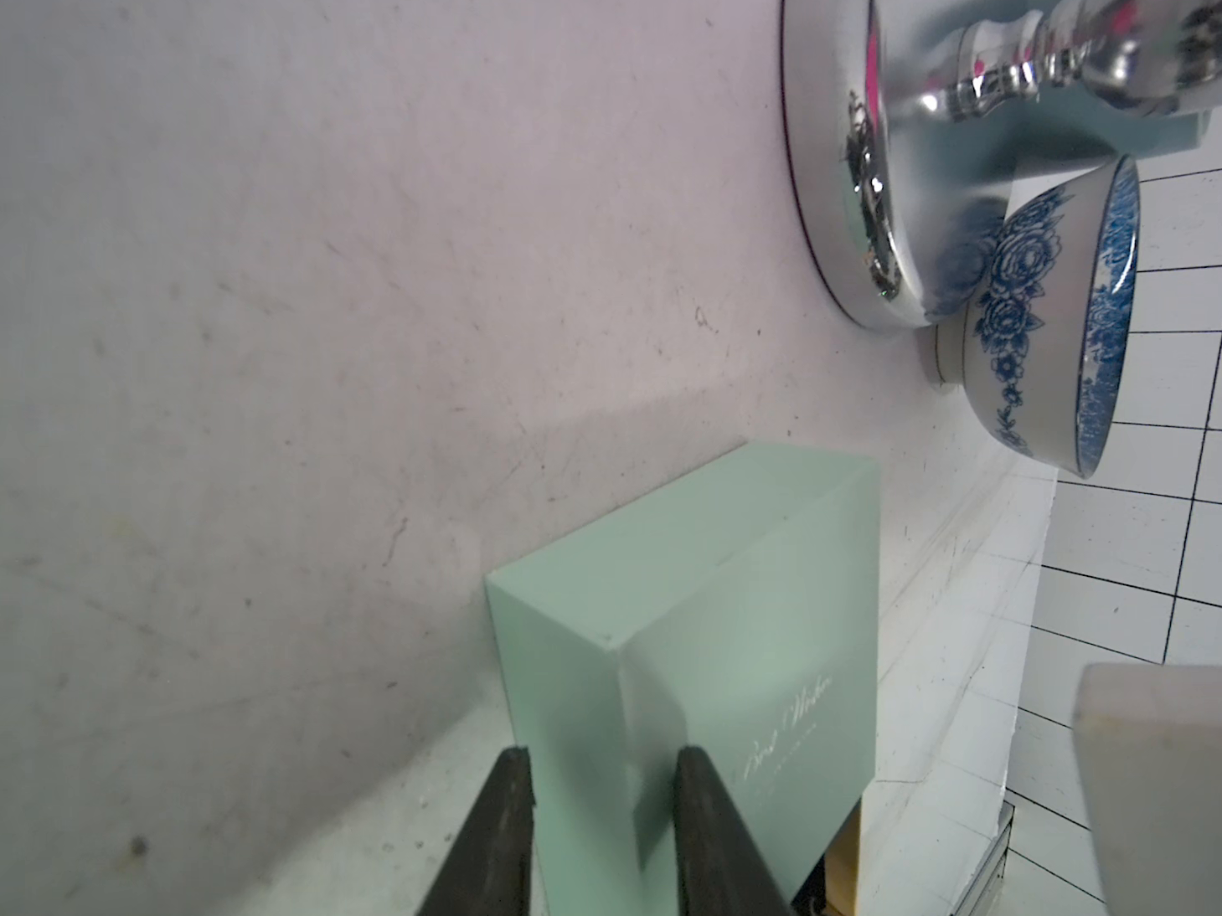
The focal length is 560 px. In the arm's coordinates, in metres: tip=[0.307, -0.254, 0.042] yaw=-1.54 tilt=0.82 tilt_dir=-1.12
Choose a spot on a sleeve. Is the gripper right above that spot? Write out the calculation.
Sleeve: at (714, 602)
Spot straight below the gripper: (571, 766)
Error right in the picture ≈ 0.020 m
Error up in the picture ≈ 0.026 m
Picture right, in the arm's axes = (cos(yaw), sin(yaw)) = (cos(-1.54), sin(-1.54)) = (0.031, -1.000)
Picture up, in the arm's axes = (-sin(yaw), cos(yaw)) = (1.000, 0.031)
Move = error right × picture right + error up × picture up = 0.020 × (0.031, -1.000) + 0.026 × (1.000, 0.031) = (0.027, -0.019) m
New position = tip + move = (0.307, -0.254) + (0.027, -0.019) = (0.334, -0.273) m
Distance to move = √(0.027² + (-0.019)²) = 0.033 m
Lined up (within 0.02 m)? 0.033 ≥ 0.02, so no
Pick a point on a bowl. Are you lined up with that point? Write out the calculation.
Bowl: at (1046, 323)
Spot straight below the gripper: (571, 766)
Error right in the picture ≈ 0.205 m
Error up in the picture ≈ 0.073 m
Picture right, in the arm's axes = (cos(yaw), sin(yaw)) = (cos(-1.54), sin(-1.54)) = (0.031, -1.000)
Picture up, in the arm's axes = (-sin(yaw), cos(yaw)) = (1.000, 0.031)
Move = error right × picture right + error up × picture up = 0.205 × (0.031, -1.000) + 0.073 × (1.000, 0.031) = (0.079, -0.203) m
New position = tip + move = (0.307, -0.254) + (0.079, -0.203) = (0.386, -0.457) m
Distance to move = √(0.079² + (-0.203)²) = 0.218 m
Lined up (within 0.02 m)? 0.218 ≥ 0.02, so no
